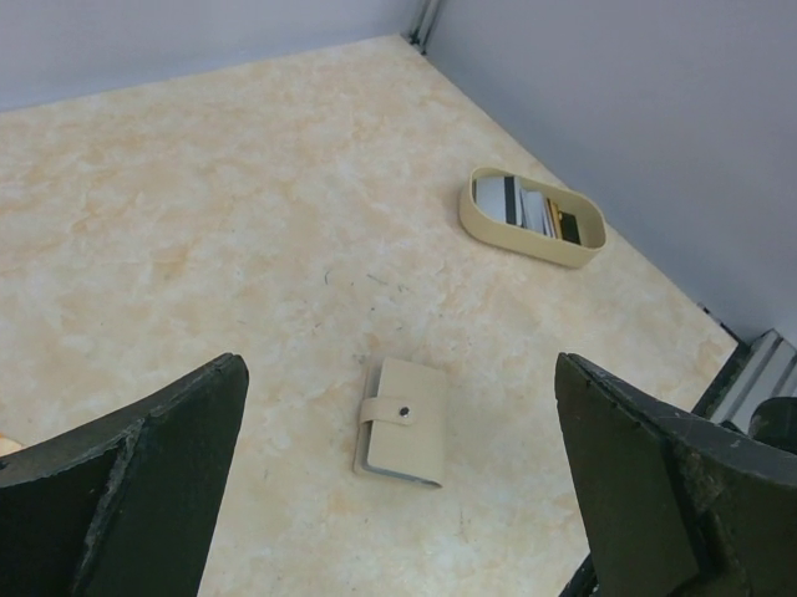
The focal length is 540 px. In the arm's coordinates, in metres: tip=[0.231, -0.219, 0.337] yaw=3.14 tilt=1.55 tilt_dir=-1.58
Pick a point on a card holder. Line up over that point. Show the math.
Card holder: pixel (406, 392)
Where the gripper would land: (278, 591)
Gap right in the image ≈ 0.090 m
Gap up in the image ≈ 0.161 m
Image right, in the arm's axes = (cos(yaw), sin(yaw)) = (cos(3.14), sin(3.14)) = (-1.000, 0.002)
Image up, in the arm's axes = (-sin(yaw), cos(yaw)) = (-0.002, -1.000)
Move = gap right × image right + gap up × image up = 0.090 × (-1.000, 0.002) + 0.161 × (-0.002, -1.000) = (-0.090, -0.161) m
Target = tip + move = (0.231, -0.219) + (-0.090, -0.161) = (0.141, -0.380) m
Distance to move = √((-0.090)² + (-0.161)²) = 0.184 m
Lined up already (within 0.02 m)? 0.184 ≥ 0.02, so no
